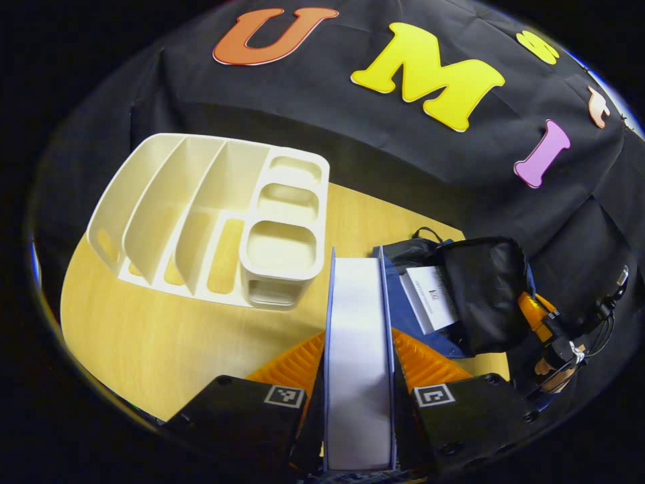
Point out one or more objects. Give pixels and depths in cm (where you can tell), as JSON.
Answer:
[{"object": "shelf", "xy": [210, 215]}, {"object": "bench", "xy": [150, 343]}, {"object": "book", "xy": [358, 349], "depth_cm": 10.3}]

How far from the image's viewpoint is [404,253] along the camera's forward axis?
44.0 cm

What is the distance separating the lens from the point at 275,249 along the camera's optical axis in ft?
0.898

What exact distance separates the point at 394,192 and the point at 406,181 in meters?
0.062

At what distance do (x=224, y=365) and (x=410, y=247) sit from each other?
0.454m

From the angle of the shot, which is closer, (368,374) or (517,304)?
(368,374)

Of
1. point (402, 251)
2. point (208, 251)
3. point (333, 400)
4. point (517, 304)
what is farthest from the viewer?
point (402, 251)

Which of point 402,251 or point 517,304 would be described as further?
point 402,251

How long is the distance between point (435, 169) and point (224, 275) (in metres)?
0.602

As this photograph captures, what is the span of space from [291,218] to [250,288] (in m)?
0.126

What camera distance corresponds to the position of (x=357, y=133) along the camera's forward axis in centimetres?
48.7

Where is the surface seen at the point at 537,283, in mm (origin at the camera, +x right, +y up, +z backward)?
(886, -200, -531)

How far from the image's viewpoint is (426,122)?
423 mm

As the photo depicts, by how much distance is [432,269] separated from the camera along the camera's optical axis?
1.369 ft

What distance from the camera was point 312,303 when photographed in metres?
0.368

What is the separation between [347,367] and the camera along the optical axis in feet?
0.313

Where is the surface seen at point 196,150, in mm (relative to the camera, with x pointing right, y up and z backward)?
(-233, 182, -298)

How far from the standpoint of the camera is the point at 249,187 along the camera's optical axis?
37.5cm
